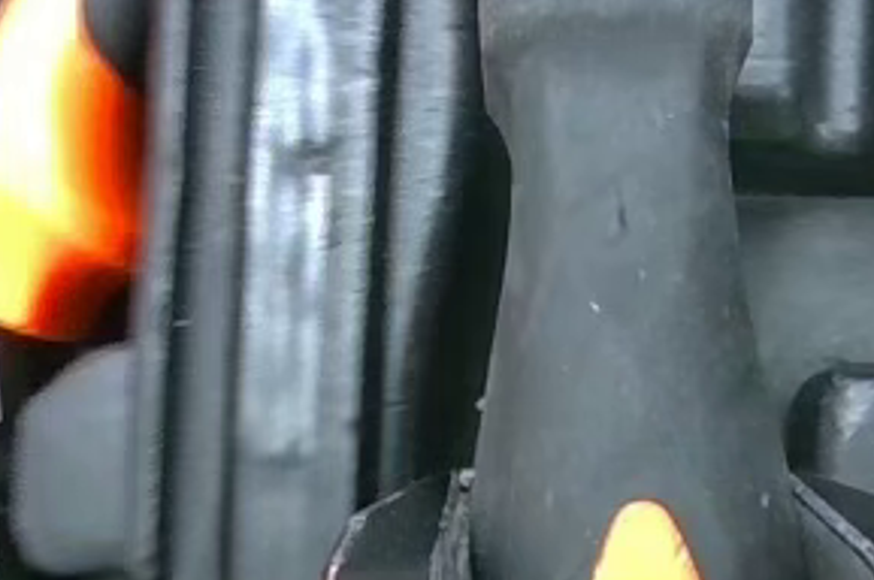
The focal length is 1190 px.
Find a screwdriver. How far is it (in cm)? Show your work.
Location: (609, 152)
Endpoints: (483, 428), (780, 423)
Span in pixels = √((780 − 483)² + (428 − 423)²) = 297 px
True span ≈ 2.0 cm
Depth = focal length × true span / span in pixels = 1190 × 2.0 / 297 = 8.0 cm
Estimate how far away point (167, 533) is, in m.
0.103
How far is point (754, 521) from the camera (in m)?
0.078
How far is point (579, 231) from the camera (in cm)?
8.3
